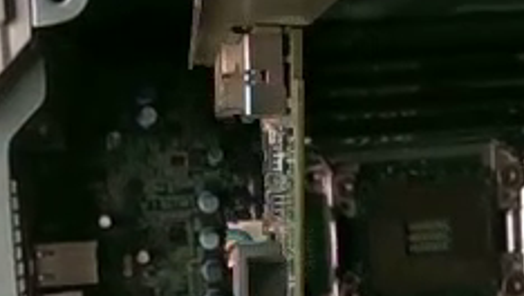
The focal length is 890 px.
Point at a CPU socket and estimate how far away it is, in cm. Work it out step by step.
Pixel: (422, 225)
Edge pixels: (330, 240), (518, 232)
Apparent size = √((518 − 330)² + (240 − 232)²) = 188 px
True size ≈ 8.0 cm
Distance from the camera = focal length × true size / apparent size = 890 × 8.0 / 188 = 37.9 cm
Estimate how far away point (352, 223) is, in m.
0.37
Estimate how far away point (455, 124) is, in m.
0.37
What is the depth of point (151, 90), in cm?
36.9
